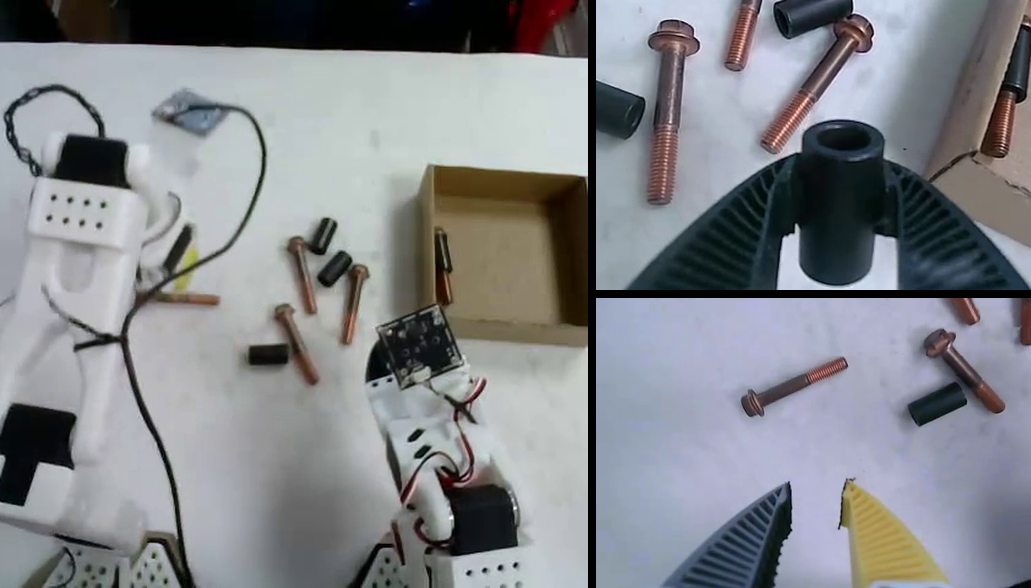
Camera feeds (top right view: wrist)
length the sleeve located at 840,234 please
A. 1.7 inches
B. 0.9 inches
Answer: A
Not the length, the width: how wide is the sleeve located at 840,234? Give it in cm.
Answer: 2.1 centimeters.
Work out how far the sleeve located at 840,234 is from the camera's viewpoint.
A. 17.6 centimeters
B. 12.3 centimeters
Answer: B
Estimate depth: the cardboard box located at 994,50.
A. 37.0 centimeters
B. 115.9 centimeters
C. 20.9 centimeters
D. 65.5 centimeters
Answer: C
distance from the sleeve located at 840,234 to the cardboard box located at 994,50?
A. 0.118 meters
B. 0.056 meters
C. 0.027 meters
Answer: A
